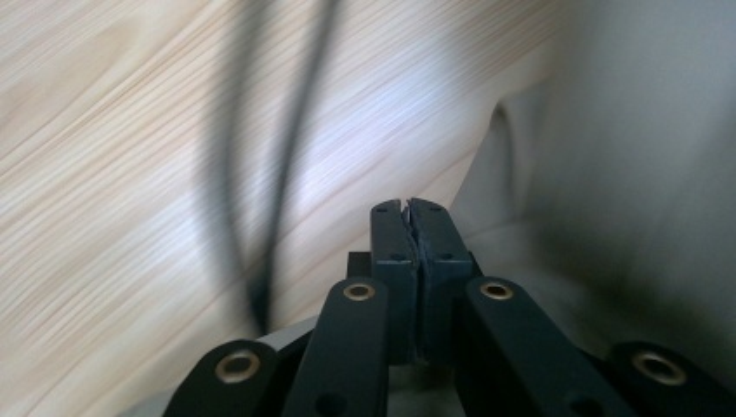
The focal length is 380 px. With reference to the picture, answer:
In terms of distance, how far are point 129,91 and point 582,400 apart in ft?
0.52

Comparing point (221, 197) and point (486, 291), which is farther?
point (221, 197)

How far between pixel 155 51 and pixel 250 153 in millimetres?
54

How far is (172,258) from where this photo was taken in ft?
0.41

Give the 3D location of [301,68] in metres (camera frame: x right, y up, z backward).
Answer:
(-0.024, 0.051, -0.137)

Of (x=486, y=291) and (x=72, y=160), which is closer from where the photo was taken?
(x=486, y=291)

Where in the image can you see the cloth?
(641, 174)

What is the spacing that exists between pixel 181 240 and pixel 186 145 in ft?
0.11

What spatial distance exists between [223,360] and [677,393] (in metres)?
0.07

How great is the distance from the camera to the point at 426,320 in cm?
8.3

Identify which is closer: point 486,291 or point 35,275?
point 486,291

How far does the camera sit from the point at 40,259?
12.6 cm

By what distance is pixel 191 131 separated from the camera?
132mm

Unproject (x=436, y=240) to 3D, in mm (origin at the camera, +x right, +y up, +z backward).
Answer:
(16, -8, -88)

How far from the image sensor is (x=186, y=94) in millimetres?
135

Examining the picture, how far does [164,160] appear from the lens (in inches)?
5.13

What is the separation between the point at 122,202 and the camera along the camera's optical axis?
0.13m

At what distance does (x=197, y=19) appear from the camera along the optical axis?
0.460ft
